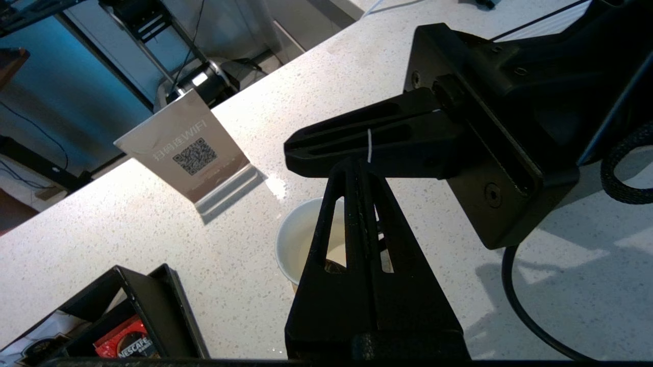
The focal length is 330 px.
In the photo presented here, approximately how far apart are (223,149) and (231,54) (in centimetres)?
142.4

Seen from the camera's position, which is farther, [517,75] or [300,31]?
[300,31]

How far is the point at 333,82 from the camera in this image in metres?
0.533

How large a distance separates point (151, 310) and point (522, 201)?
35.6 centimetres

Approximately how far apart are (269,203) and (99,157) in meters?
1.616

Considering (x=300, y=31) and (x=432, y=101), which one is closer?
(x=432, y=101)

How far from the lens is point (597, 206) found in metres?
0.356

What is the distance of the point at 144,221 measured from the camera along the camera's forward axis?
0.482 meters

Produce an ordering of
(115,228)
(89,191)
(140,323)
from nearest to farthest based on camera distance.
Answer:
(140,323)
(115,228)
(89,191)

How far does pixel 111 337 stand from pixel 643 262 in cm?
54.7

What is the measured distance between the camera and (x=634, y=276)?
1.046 feet

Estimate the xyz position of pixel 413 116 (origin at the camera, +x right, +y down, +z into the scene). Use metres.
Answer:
(0.038, -0.031, 0.146)

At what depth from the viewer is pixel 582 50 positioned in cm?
13.2

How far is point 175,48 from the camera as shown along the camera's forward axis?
4.281ft

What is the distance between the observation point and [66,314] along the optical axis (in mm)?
333

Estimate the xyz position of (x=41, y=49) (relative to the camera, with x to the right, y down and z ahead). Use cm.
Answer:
(-107.1, -51.8, 122.2)

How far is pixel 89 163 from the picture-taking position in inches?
64.67
